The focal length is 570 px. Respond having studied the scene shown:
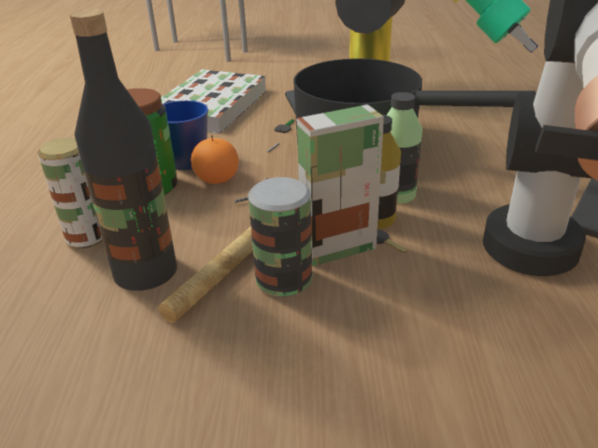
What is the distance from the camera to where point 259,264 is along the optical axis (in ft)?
2.067

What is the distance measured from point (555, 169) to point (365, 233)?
0.730 ft

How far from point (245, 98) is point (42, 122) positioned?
379 mm

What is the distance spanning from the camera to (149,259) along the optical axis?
643mm

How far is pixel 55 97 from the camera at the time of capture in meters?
1.174

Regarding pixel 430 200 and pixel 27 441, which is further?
pixel 430 200

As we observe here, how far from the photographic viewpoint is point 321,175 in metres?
0.625

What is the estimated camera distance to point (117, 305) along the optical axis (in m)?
0.643

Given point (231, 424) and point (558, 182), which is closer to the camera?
point (231, 424)

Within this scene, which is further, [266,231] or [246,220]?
[246,220]

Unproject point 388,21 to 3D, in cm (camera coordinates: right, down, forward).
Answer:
(15.9, -36.0, 101.9)

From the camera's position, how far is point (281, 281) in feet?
2.062

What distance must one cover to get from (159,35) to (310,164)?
1081 mm

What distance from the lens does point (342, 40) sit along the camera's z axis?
144.7 centimetres

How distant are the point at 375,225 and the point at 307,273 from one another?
11.1cm

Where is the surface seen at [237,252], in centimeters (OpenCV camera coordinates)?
(-7.3, 3.4, 68.2)

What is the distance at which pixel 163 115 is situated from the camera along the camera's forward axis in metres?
0.784
